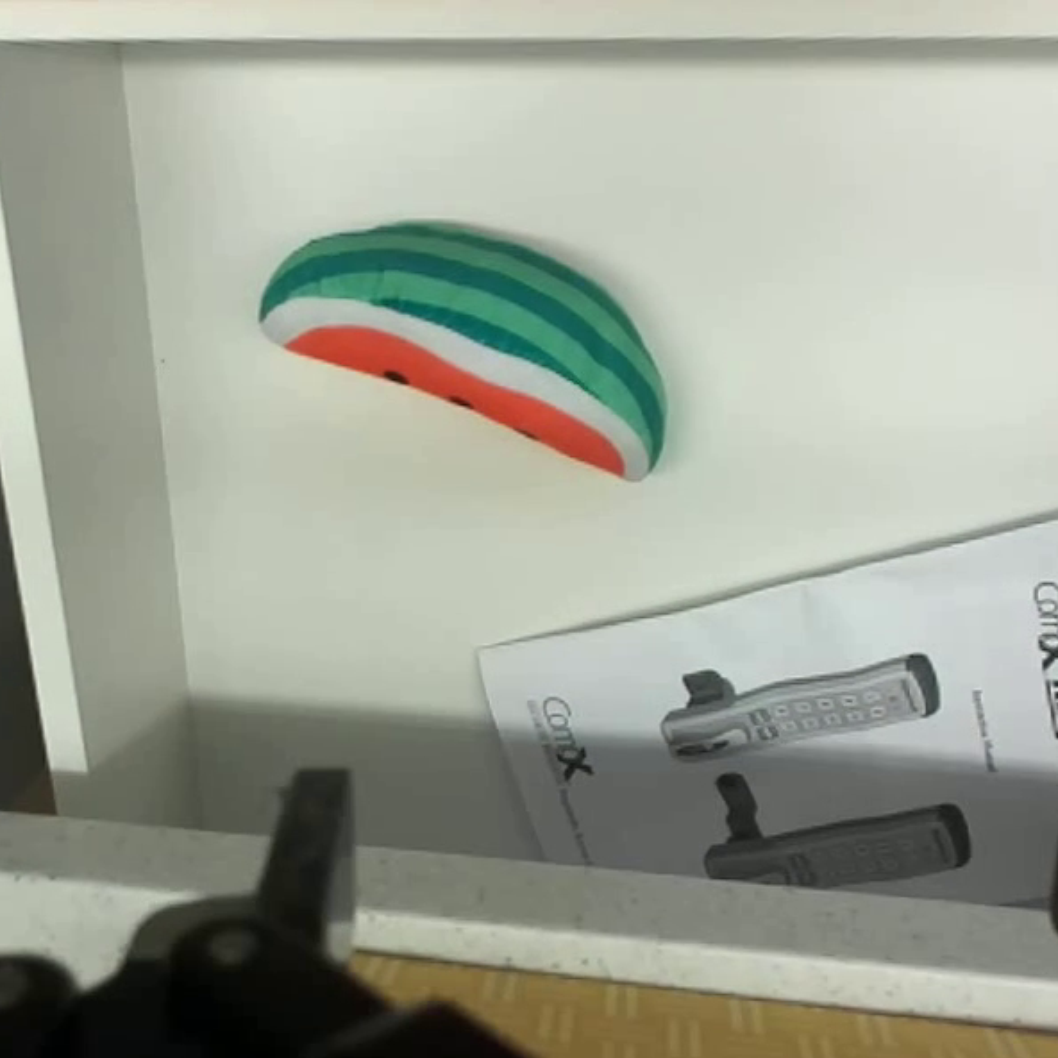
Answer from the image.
Scanning sideways across the image, starting from which edge, left or right, would the printed booklet turn up sooner?
[1] right
[2] left
-> [1] right
Would pushing the watermelon plush toy to the left, as seen from the camera, move it toward the printed booklet?
[1] no
[2] yes
-> [1] no
Rejecting the object shown lower in the frame, which of the watermelon plush toy or the printed booklet would be chosen?
[1] the watermelon plush toy
[2] the printed booklet
-> [1] the watermelon plush toy
